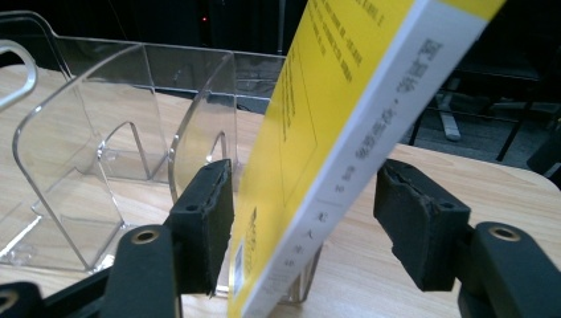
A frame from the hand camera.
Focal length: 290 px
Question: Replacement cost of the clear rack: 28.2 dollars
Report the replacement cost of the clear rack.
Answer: The replacement cost of the clear rack is 28.2 dollars.

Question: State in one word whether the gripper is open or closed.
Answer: Open

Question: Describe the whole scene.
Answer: A yellow book with a white spine leans at an angle between two black gripper fingers above a light wooden table. A clear plastic rack with curved dividers stands on the left side of the table. The background beyond the table is mostly dark.

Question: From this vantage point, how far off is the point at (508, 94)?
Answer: 171.0 cm

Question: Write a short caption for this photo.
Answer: A yellow book with a white spine stands tilted between black gripper fingers beside a clear plastic rack.

